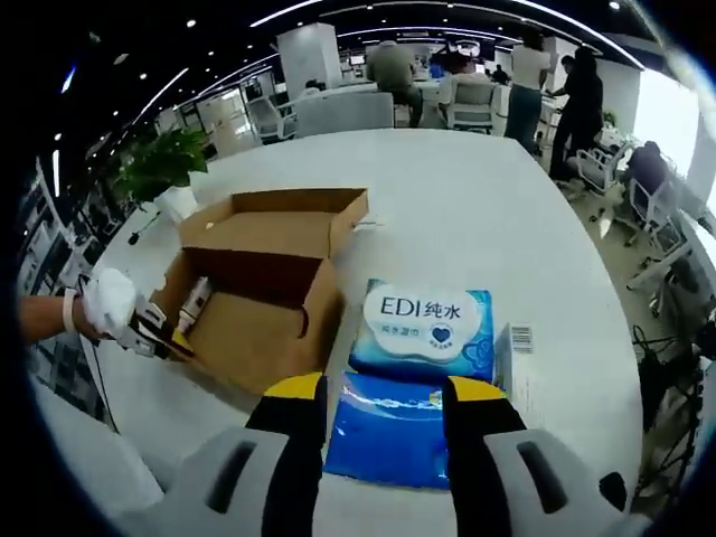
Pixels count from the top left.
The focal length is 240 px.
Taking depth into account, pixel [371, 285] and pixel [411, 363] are four inches apart.
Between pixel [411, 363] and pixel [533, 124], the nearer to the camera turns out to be pixel [411, 363].
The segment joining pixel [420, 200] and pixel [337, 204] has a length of seven inches.
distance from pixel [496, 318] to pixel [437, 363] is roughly five inches
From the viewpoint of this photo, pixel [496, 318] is eleven inches away.
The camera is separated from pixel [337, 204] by fifteen inches.
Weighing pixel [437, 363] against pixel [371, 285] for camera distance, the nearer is pixel [437, 363].
